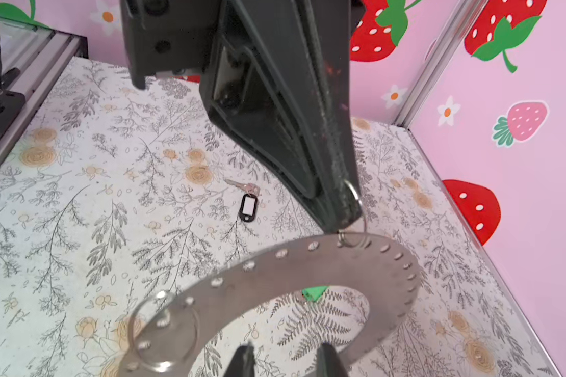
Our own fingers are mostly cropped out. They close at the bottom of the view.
How far do I need to slide sideways to line up with the black-rimmed key tag at [248, 207]? Use inches.
=> left: 1.8
Tell me whether the jaws would still fall short of the black-rimmed key tag at [248, 207] once pushed 30 inches along their axis.
=> no
